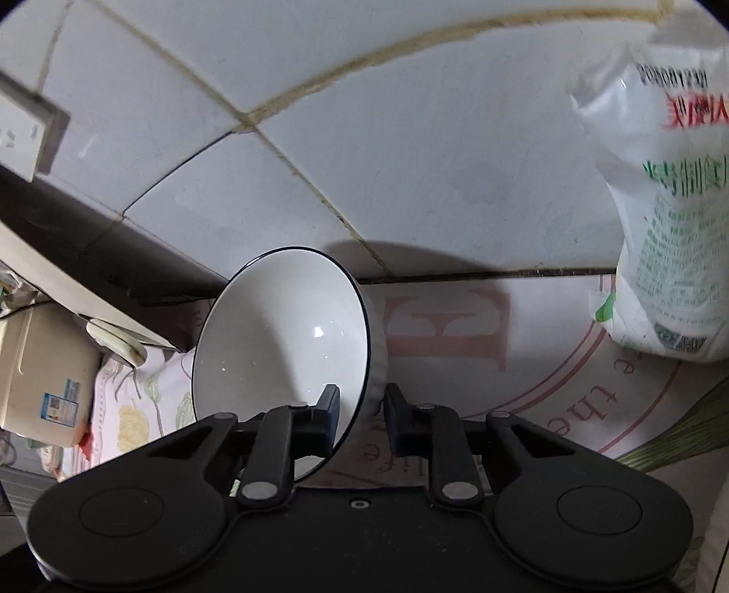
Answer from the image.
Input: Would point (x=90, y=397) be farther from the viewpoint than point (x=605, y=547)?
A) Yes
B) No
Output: A)
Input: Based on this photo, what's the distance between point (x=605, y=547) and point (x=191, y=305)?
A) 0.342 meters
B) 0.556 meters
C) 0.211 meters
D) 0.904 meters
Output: A)
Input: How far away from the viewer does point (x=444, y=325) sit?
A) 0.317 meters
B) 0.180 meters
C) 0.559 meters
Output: B)
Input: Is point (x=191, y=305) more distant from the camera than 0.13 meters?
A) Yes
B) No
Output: A)
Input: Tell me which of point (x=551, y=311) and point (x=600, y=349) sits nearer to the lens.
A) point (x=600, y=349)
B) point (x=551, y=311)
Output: A)
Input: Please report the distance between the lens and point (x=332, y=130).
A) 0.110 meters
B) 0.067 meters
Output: A)
